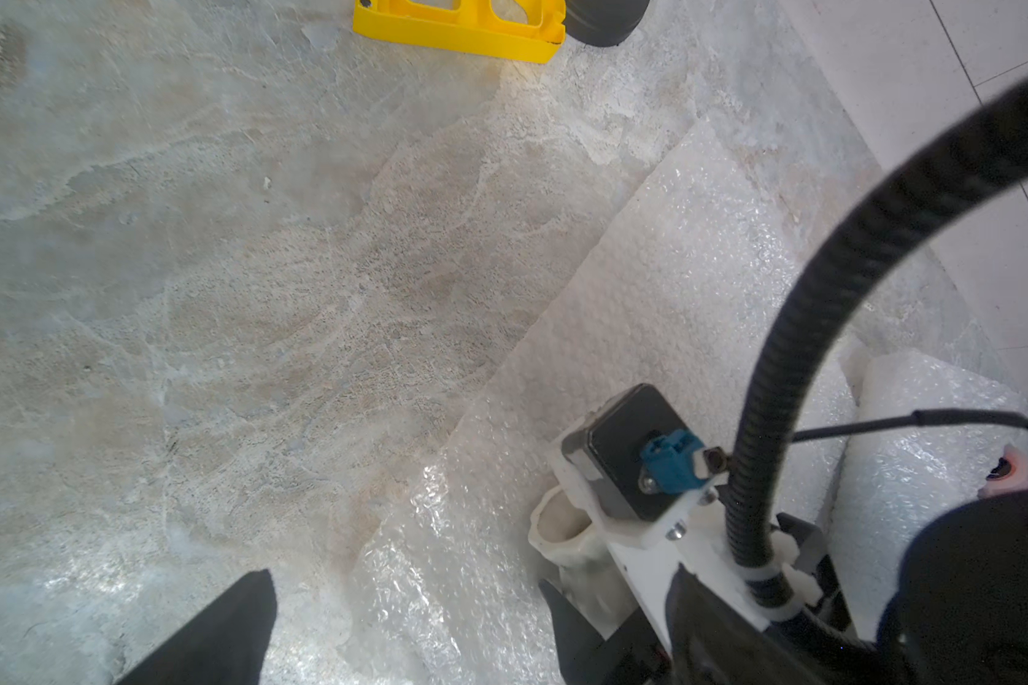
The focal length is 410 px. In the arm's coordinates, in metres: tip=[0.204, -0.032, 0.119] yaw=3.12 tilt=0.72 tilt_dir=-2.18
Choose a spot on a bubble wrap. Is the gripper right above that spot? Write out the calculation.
Bubble wrap: at (903, 487)
Spot straight below the gripper: (374, 480)
Error right in the image ≈ 0.439 m
Error up in the image ≈ -0.038 m
Image right, in the arm's axes = (cos(yaw), sin(yaw)) = (cos(3.12), sin(3.12)) = (-1.000, 0.022)
Image up, in the arm's axes = (-sin(yaw), cos(yaw)) = (-0.022, -1.000)
Move = error right × image right + error up × image up = 0.439 × (-1.000, 0.022) + (-0.038) × (-0.022, -1.000) = (-0.438, 0.048) m
Goal = tip + move = (0.204, -0.032) + (-0.438, 0.048) = (-0.234, 0.016) m
Distance to move = √((-0.438)² + 0.048²) = 0.441 m
Lined up (within 0.02 m)? 0.441 ≥ 0.02, so no
